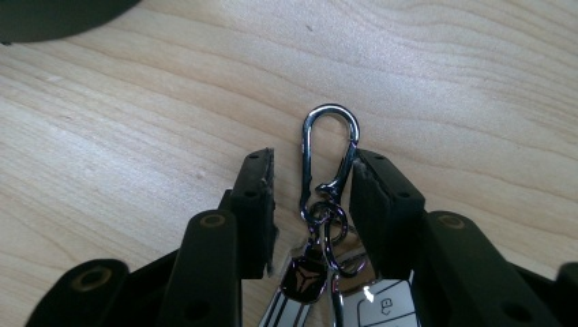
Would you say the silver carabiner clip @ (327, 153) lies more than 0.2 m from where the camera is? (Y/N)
N
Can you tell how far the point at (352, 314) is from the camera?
10.3 cm or so.
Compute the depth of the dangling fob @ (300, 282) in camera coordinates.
11.1 cm, roughly.
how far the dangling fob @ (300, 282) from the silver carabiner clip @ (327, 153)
Estimated: 5.0 cm.
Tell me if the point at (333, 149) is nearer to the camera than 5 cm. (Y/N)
N
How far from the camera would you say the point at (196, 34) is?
About 10.8 cm from the camera.
